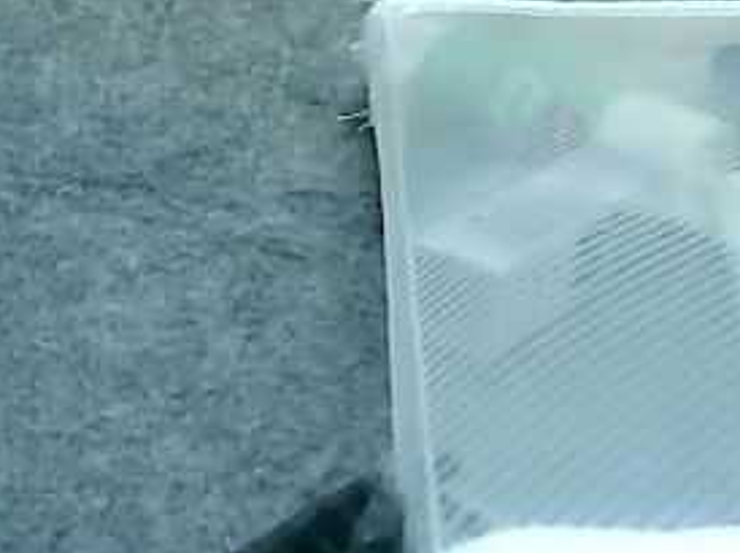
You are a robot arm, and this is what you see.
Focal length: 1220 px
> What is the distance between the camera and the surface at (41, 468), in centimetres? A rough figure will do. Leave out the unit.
27
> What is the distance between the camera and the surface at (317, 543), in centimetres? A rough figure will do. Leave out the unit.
12
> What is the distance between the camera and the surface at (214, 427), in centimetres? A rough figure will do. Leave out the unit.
27
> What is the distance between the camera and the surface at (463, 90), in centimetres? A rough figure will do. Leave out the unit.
27
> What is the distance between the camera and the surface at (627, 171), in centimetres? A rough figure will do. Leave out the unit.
25
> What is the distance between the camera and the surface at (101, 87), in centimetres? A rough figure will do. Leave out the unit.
29
